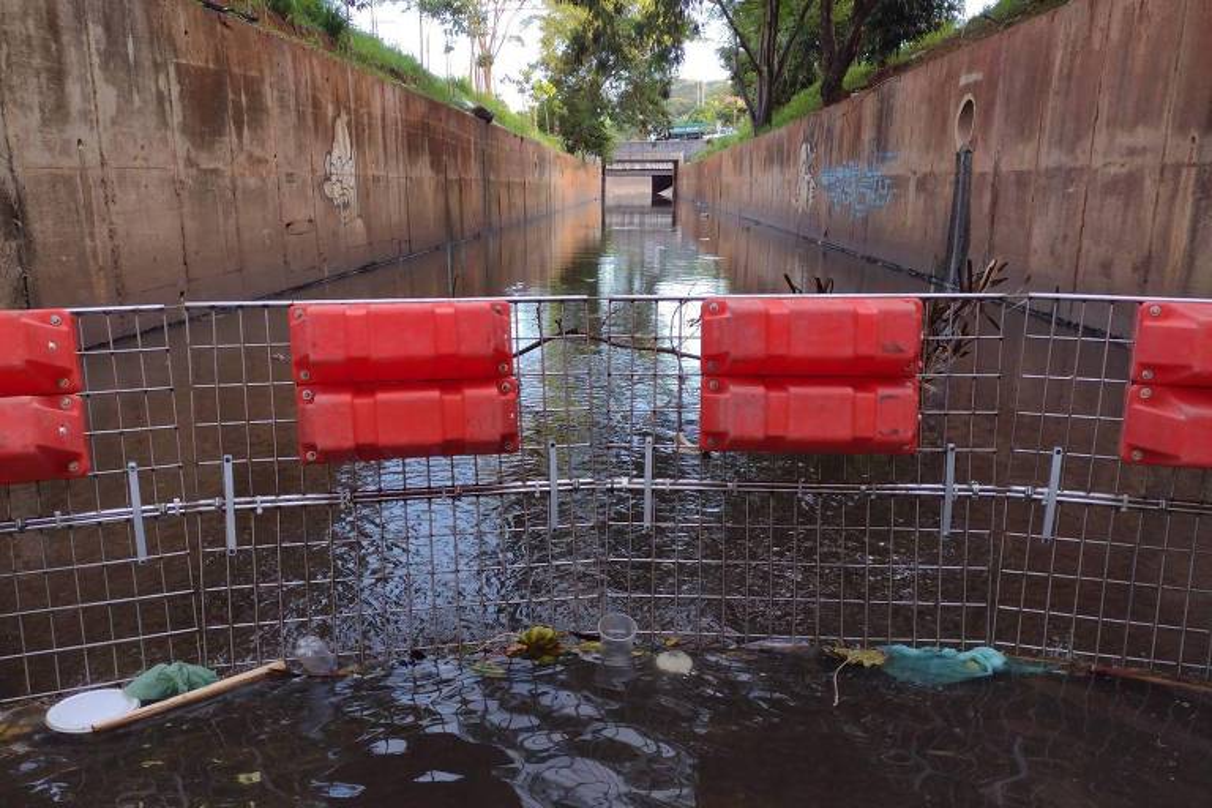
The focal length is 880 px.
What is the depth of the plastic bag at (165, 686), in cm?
312.5
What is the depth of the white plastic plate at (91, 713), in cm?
300.2
